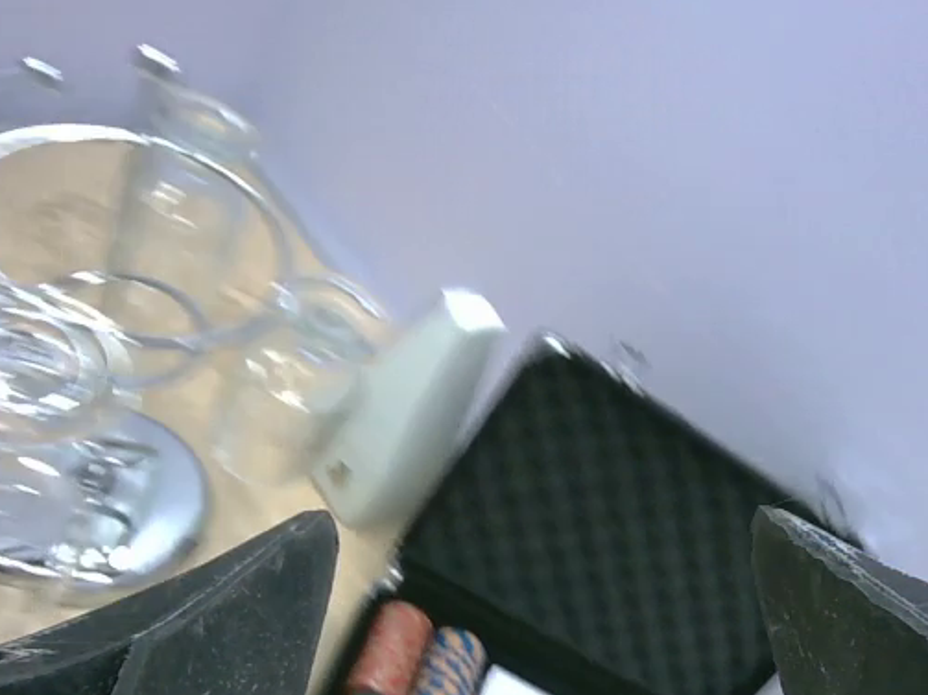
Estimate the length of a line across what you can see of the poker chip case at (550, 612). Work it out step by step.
True size ≈ 29.7 cm
Edges: (398, 555), (757, 690)
Size in pixels = √((757 - 398)² + (690 - 555)²) = 384 px
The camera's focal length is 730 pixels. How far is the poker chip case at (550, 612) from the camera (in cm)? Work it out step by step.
Depth = focal length × true size / size in pixels = 730 × 29.7 / 384 = 56.5 cm
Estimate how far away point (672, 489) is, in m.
0.51
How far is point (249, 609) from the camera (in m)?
0.11
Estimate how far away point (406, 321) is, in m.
0.75
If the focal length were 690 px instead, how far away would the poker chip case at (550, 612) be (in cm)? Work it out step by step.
Depth = focal length × true size / size in pixels = 690 × 29.7 / 384 = 53.4 cm
